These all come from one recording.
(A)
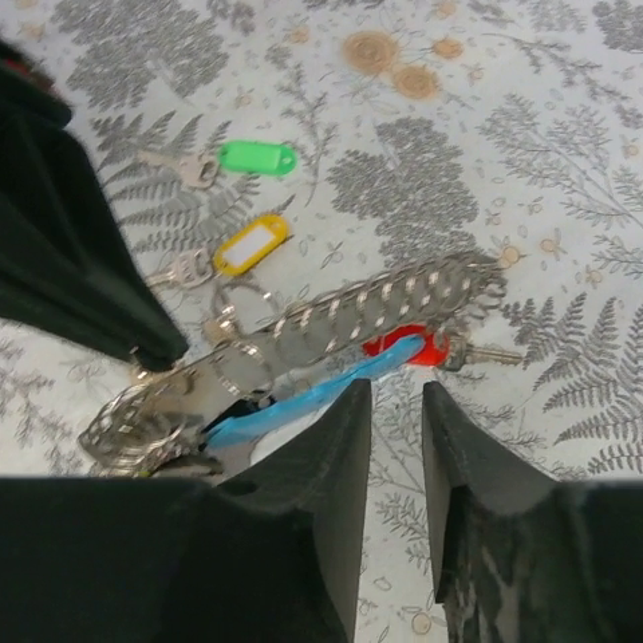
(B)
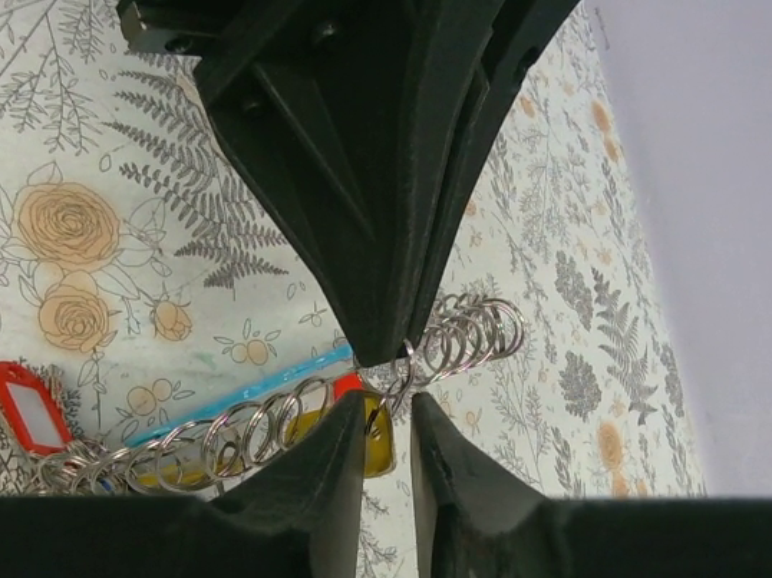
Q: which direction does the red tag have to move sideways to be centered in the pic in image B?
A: Right
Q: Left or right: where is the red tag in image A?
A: Right
